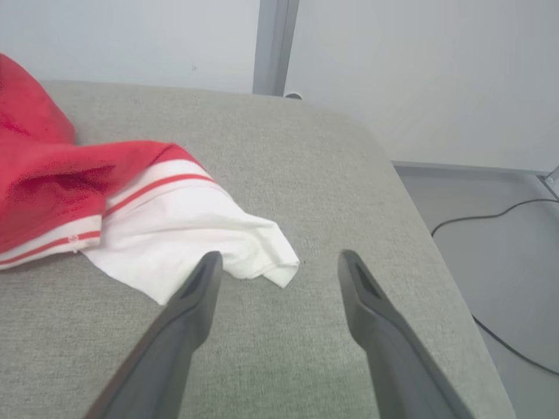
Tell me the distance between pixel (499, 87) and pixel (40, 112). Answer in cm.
Around 89.5 centimetres.

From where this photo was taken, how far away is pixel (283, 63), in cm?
Around 55.5 centimetres.

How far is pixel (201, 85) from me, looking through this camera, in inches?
Around 20.4 inches.

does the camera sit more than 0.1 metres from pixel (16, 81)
Yes.

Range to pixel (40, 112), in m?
Around 0.198 metres.

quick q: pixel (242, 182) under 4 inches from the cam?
No.

